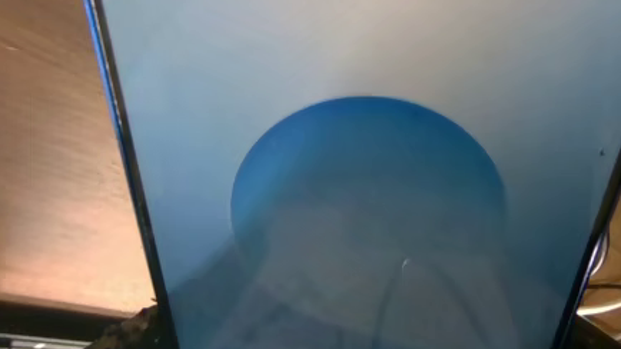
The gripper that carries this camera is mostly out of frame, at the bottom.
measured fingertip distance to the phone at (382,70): 5.7 cm
